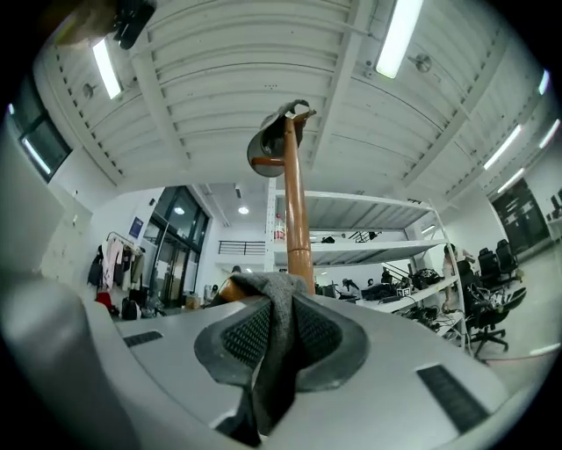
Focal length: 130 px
**Question:** closer one? the surface at (354, 208) / the pole near (297, 220)
**Answer:** the pole near (297, 220)

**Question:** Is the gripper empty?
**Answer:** No, it's holding grey cloth.

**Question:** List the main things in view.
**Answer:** Gripper, grey cloth, brown stand, white shelves, clothes rack, office chairs, ceiling lights, windows

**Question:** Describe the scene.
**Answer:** A gripper holds a piece of grey cloth in a large room with a white ribbed ceiling and long lights. A brown wooden-looking stand with a grey item hung on top rises behind it. Farther back are white metal shelves, a rack of clothes and dark office chairs.

